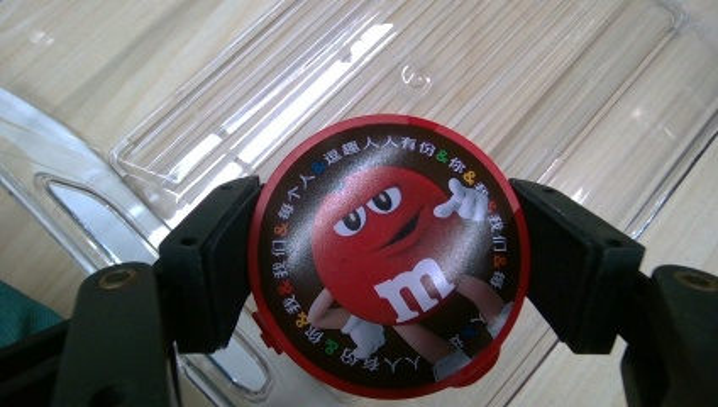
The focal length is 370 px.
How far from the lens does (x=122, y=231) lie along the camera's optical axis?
15.9 centimetres

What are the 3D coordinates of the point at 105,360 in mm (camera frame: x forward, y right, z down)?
(49, -34, 21)

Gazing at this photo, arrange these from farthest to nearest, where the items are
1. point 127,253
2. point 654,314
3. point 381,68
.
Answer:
point 381,68
point 127,253
point 654,314

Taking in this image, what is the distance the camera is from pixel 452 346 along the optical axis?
70 millimetres

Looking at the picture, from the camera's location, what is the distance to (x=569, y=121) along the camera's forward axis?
0.18m

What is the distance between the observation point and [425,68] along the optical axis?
7.04 inches

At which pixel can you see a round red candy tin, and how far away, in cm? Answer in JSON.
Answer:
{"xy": [390, 255], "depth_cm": 7.1}

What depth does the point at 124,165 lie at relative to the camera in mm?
165

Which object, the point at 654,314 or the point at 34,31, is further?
the point at 34,31

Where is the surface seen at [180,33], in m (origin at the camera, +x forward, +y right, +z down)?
(0.178, -0.087, -0.083)

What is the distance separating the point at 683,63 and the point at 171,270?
0.804ft

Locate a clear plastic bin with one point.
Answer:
[542,94]

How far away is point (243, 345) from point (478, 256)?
4.63 inches

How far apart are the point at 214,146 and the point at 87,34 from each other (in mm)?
86

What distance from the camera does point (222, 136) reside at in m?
0.17

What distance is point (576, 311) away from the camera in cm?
7.2

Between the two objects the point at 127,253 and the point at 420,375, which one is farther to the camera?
the point at 127,253

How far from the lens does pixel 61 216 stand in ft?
0.52

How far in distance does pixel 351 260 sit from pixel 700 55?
0.23 meters
